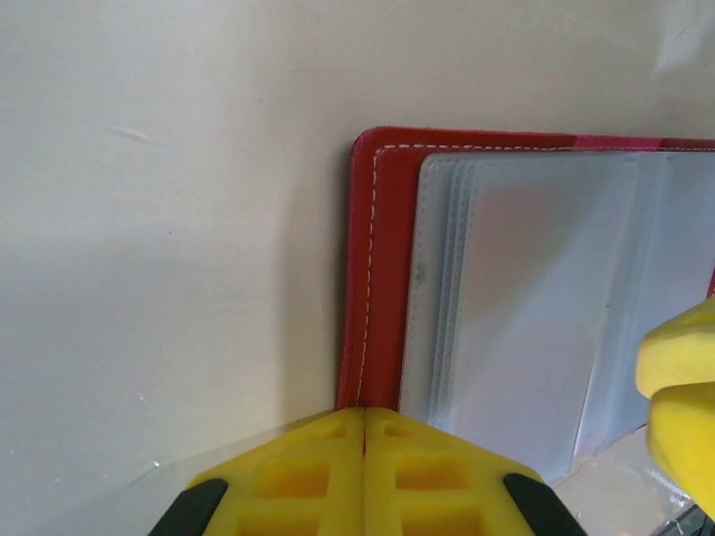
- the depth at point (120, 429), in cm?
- ~6.9 cm.
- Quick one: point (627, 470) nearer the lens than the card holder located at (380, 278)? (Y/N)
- N.
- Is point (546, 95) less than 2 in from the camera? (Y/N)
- N.
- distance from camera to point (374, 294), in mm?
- ~79 mm.
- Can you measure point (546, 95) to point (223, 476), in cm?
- ~9.9 cm.
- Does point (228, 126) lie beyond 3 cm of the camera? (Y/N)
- Y.
